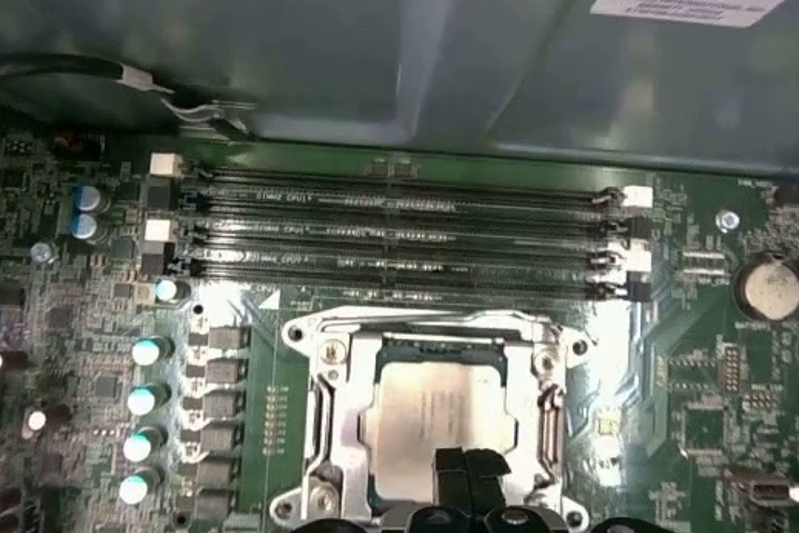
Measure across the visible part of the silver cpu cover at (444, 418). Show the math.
True size ~ 8.2 cm
Edges: (308, 416), (564, 421)
Apparent size = sqrt((564 - 308)**2 + (421 - 416)**2) = 256 px
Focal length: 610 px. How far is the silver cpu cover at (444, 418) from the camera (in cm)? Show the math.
Distance from the camera = focal length * true size / apparent size = 610 * 8.2 / 256 = 19.5 cm
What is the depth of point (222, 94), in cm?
17.6
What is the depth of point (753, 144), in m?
0.186
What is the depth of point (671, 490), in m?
0.205
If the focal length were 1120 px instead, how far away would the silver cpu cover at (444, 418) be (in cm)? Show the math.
Distance from the camera = focal length * true size / apparent size = 1120 * 8.2 / 256 = 35.9 cm
